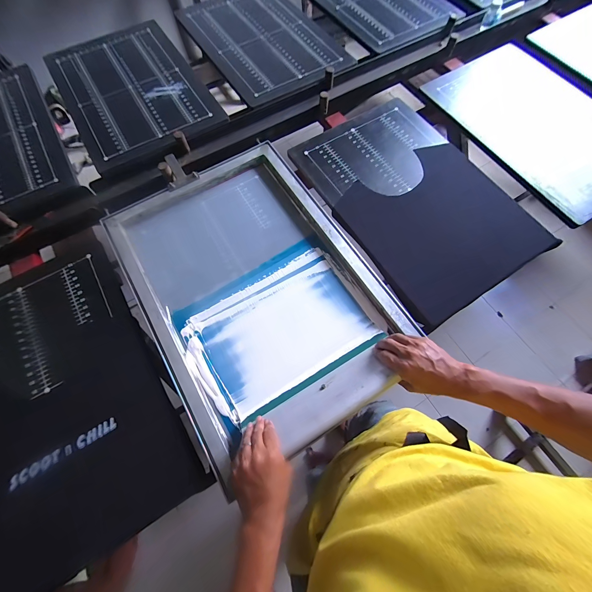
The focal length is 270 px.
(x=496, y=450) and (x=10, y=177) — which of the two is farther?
(x=496, y=450)

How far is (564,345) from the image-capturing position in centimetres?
129.5

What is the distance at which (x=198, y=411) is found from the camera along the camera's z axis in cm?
49.7

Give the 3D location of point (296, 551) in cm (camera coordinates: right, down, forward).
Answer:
(0.0, 41.7, 43.7)

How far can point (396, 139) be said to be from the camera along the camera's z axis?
0.74 metres

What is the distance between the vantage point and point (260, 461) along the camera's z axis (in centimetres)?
37.5

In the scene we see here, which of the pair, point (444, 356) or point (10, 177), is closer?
point (444, 356)

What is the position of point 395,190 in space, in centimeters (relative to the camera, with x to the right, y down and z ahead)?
(25.2, -26.7, 67.9)

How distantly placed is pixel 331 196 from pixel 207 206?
31.2 cm

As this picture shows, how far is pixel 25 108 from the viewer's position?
0.78 m

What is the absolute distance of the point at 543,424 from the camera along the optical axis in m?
0.35

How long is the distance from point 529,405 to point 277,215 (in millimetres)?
588

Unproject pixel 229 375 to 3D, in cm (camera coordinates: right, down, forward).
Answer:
(-13.3, 16.1, 54.0)

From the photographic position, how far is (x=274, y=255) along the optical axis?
2.094 ft

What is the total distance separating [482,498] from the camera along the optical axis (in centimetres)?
23.5

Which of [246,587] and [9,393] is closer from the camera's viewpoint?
[246,587]

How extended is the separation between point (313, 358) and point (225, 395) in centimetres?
19.1

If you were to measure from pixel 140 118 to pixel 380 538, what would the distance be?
105.6cm

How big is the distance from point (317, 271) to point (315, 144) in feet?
1.27

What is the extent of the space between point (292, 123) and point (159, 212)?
44.5 cm

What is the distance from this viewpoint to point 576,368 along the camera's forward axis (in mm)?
1225

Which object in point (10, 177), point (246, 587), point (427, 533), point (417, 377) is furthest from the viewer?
point (10, 177)

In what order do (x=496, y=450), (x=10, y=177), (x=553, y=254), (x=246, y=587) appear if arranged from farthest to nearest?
(x=553, y=254)
(x=496, y=450)
(x=10, y=177)
(x=246, y=587)
